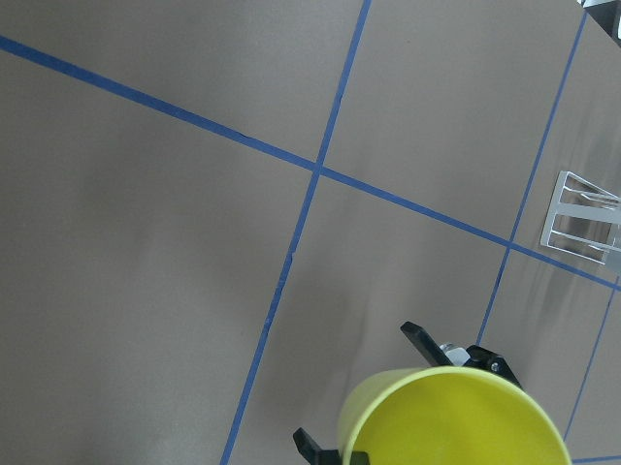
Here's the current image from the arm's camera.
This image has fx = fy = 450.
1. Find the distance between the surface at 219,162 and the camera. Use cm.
45.9 cm
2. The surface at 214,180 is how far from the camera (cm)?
45.9 cm
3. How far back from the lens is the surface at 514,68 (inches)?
26.1 in
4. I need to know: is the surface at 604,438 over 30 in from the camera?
Yes
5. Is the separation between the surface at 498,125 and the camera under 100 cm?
Yes
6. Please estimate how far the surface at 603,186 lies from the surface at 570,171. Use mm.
125 mm
